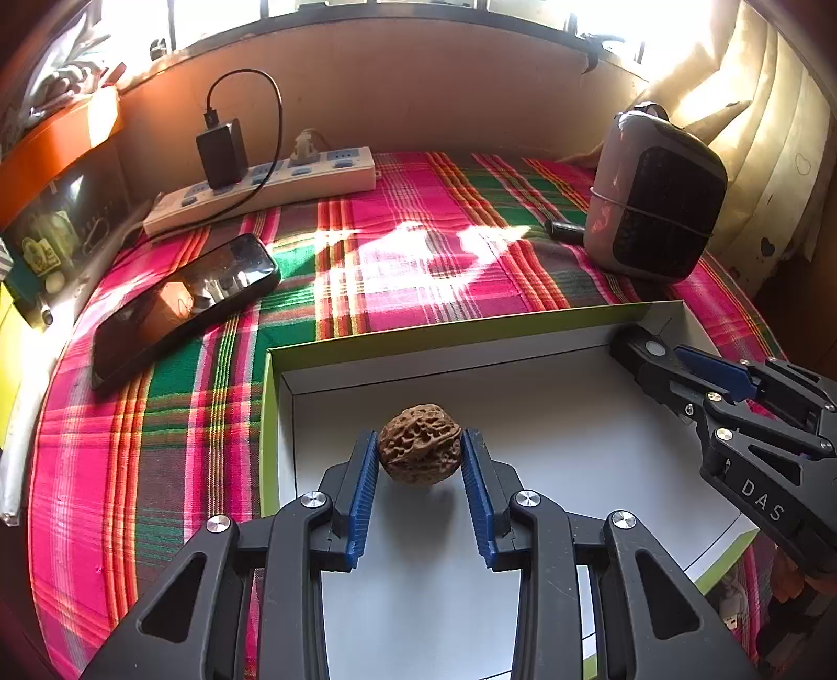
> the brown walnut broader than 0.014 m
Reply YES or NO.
YES.
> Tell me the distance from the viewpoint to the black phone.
Around 0.17 m.
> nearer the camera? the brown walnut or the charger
The brown walnut.
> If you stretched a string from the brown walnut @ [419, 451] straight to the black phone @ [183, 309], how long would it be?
Around 0.17 m.
